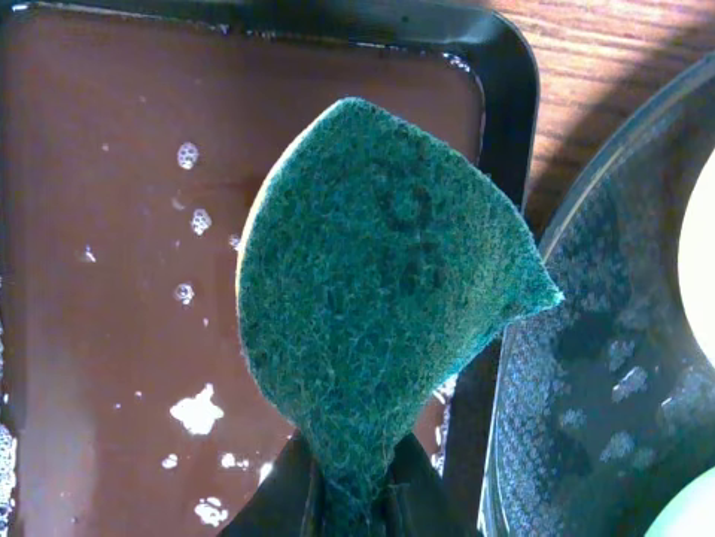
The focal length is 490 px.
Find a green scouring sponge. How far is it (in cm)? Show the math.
Location: (379, 284)
Edge pixels: (245, 227), (441, 382)
Span in pixels = √((441 − 245)² + (382 − 227)²) = 250 px
Actual span ≈ 4.2 cm
Depth = focal length × actual span ÷ span in pixels = 490 × 4.2 ÷ 250 = 8.2 cm
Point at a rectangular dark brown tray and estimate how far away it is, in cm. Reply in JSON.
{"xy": [96, 255], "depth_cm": 17.7}
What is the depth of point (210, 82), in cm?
17.3
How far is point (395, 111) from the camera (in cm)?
18.3
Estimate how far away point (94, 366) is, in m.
0.18
